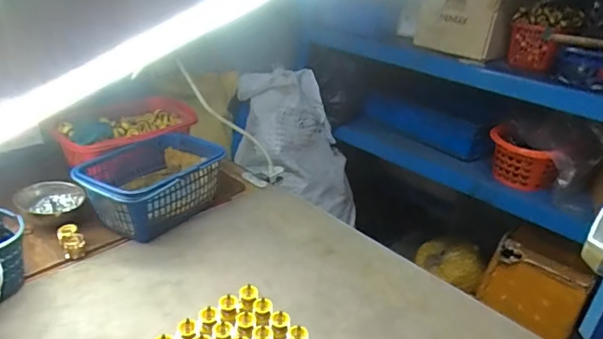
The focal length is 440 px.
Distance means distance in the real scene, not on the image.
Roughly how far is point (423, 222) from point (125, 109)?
4.034 feet

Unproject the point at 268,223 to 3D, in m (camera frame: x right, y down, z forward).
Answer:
(-0.060, 0.098, 0.799)

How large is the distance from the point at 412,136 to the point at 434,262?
0.472 metres

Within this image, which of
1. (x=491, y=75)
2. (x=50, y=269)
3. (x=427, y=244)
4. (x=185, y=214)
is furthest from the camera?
(x=427, y=244)

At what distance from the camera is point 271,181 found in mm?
1028

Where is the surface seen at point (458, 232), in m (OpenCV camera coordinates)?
(0.646, 0.258, 1.823)

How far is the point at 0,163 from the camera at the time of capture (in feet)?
2.902

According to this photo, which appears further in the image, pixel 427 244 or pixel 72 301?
pixel 427 244

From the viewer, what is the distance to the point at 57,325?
1.907 feet

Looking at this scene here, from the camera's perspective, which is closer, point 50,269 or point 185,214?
point 50,269

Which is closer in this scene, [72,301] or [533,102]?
[72,301]

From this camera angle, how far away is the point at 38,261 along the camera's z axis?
705 mm

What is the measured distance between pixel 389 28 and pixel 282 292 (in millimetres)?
971

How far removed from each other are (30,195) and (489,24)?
108.4cm

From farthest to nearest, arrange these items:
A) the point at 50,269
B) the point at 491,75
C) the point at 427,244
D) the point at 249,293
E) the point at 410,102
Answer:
the point at 427,244 → the point at 410,102 → the point at 491,75 → the point at 50,269 → the point at 249,293

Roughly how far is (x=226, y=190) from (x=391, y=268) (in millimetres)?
380

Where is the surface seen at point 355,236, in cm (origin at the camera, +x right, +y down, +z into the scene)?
(10.0, 12.3, 81.5)

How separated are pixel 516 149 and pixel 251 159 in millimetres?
714

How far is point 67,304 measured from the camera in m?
0.623

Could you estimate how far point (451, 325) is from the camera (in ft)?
2.115

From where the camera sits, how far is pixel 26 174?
882mm

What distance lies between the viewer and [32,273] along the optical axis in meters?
0.677

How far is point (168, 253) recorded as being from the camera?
2.419 ft
